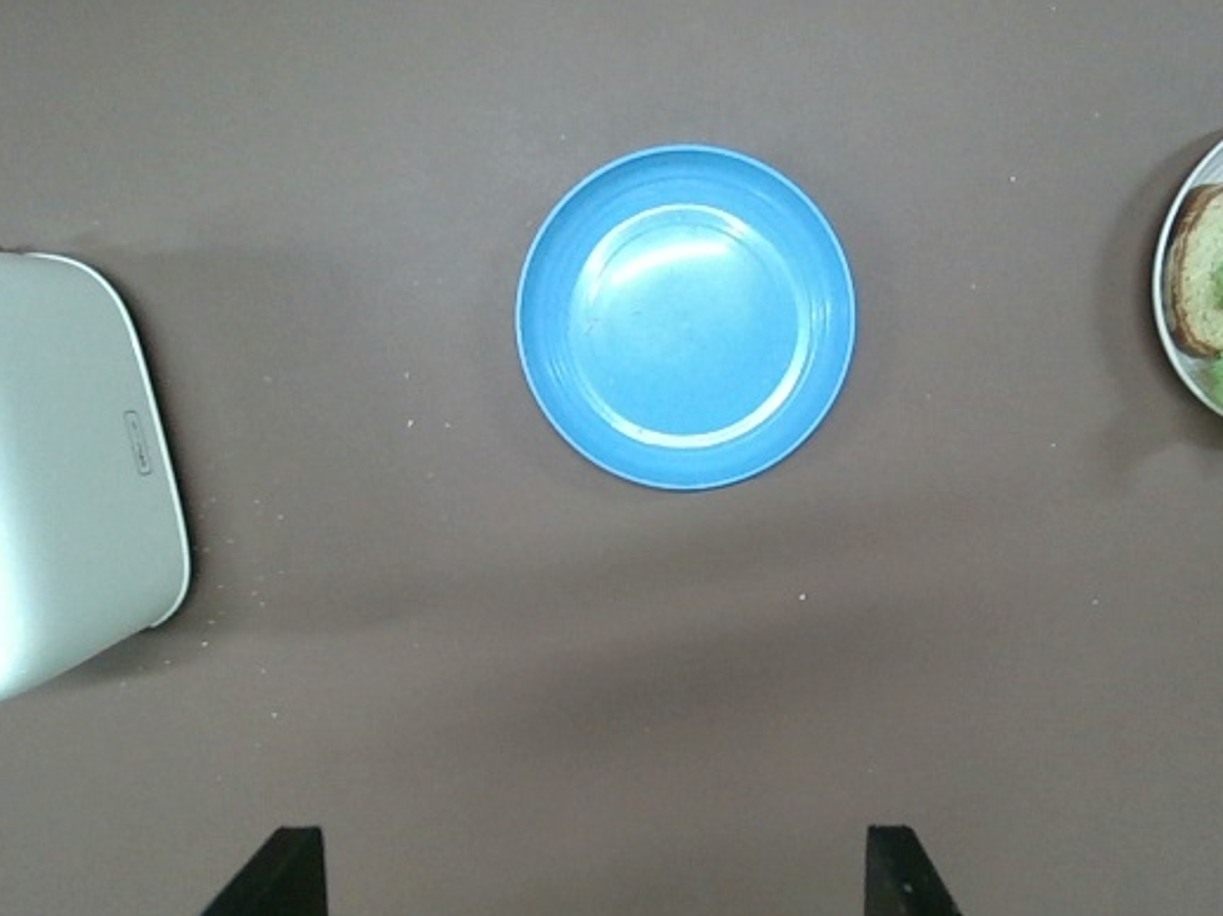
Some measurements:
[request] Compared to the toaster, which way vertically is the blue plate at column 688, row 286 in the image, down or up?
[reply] up
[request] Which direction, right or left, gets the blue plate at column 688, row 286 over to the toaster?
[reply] left
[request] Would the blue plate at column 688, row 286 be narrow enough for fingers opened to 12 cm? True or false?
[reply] false
